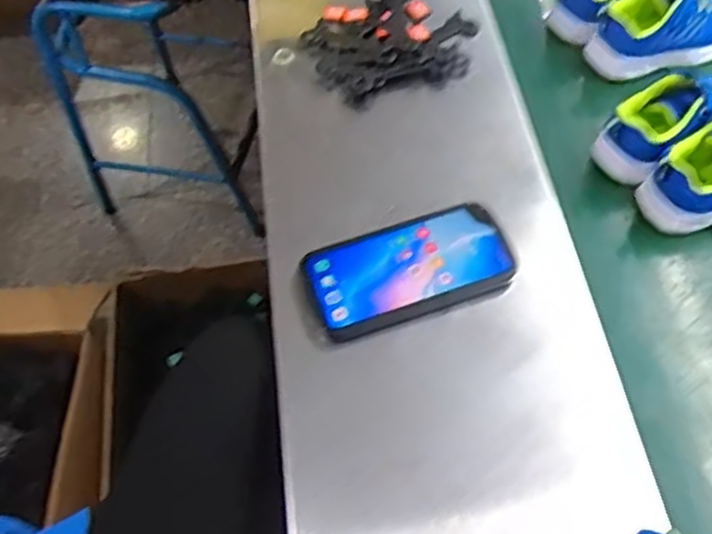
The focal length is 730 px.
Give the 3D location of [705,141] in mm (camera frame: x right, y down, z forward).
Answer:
(289, -104, 583)

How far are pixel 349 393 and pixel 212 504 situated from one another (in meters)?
0.126

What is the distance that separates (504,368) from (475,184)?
0.160 meters

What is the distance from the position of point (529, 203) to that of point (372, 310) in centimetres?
16.2

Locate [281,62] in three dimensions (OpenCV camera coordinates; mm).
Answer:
(-70, -195, 700)

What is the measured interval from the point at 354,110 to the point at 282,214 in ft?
0.444

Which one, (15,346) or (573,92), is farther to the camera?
(15,346)

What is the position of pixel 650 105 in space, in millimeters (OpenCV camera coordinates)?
(258, -142, 620)

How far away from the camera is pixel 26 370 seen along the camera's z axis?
1.142 m

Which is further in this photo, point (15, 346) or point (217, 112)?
point (217, 112)

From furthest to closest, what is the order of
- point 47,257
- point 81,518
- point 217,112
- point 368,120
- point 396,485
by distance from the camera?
point 217,112
point 47,257
point 368,120
point 396,485
point 81,518

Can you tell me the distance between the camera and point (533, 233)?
1.869ft

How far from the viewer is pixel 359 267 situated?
1.851 ft

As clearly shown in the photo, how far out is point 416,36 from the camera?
71.0cm

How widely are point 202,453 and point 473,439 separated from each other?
200 millimetres

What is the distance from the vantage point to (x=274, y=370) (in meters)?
0.540

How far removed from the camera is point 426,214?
1.929 ft

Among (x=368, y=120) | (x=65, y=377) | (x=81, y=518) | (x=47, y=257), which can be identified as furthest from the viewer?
(x=47, y=257)

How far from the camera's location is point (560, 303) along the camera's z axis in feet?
1.774

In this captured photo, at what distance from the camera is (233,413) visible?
0.551m

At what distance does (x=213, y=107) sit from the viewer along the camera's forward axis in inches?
67.81

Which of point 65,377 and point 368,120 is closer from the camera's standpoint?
point 368,120

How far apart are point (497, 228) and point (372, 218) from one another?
10.2cm
